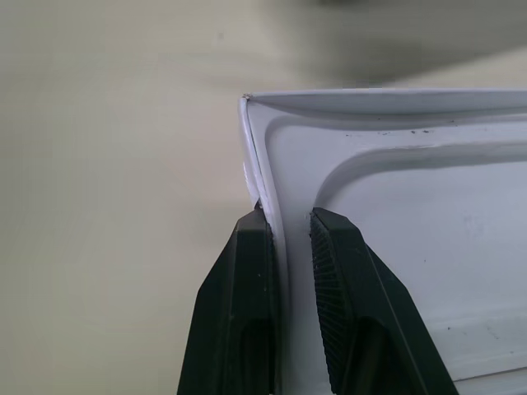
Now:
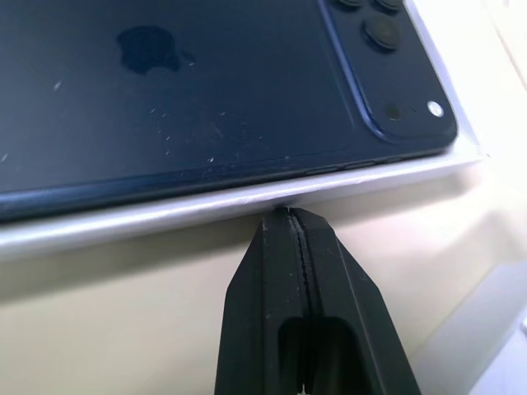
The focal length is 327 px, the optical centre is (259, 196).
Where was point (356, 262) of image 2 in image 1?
on the gripper
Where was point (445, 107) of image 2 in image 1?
out of view
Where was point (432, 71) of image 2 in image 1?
out of view
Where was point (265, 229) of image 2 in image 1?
on the gripper
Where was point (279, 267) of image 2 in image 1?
on the gripper
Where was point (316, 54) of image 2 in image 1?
out of view
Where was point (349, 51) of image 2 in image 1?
out of view
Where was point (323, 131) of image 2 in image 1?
out of view
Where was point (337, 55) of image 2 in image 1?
out of view
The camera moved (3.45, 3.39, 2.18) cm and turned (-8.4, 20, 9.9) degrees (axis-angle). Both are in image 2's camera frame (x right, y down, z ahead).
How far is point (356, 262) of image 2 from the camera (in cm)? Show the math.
In image 1: it moves with the camera, so can't triangulate
Estimated depth ≈ 7.0 cm
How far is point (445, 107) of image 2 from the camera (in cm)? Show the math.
In image 1: out of view, so can't triangulate
Estimated depth ≈ 12.0 cm
